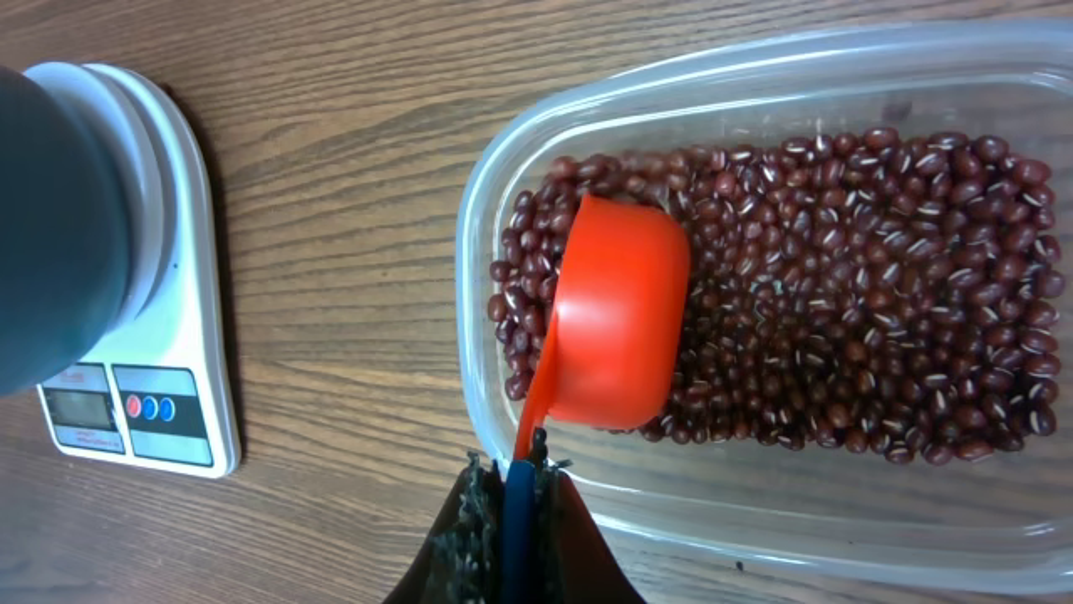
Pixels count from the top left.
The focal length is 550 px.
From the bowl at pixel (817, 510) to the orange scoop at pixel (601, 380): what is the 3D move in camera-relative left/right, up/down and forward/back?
left by 8.3 cm, then up by 5.4 cm, then back by 5.5 cm
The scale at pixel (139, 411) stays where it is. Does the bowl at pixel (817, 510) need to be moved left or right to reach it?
left
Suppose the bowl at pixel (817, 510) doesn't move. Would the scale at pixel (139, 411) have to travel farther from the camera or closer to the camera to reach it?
closer
